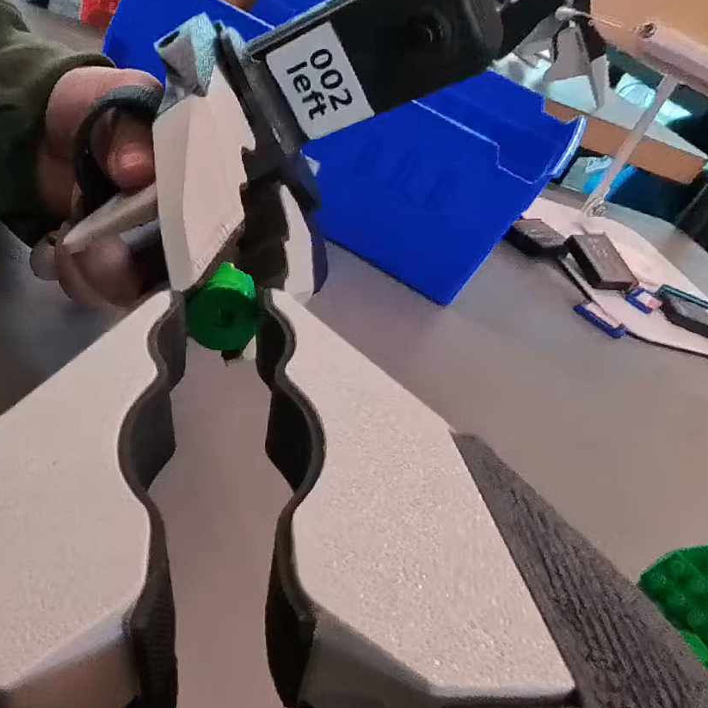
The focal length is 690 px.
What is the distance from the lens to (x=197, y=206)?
15.6 centimetres

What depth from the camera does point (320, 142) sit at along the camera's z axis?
42.5cm

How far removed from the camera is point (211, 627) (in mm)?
213

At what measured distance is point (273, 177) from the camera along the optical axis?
0.793 feet

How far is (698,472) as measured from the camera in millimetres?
435

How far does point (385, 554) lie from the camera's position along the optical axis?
0.259ft

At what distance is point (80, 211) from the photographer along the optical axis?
216mm

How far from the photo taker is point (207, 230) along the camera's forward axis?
0.506 feet

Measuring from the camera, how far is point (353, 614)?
0.235 feet
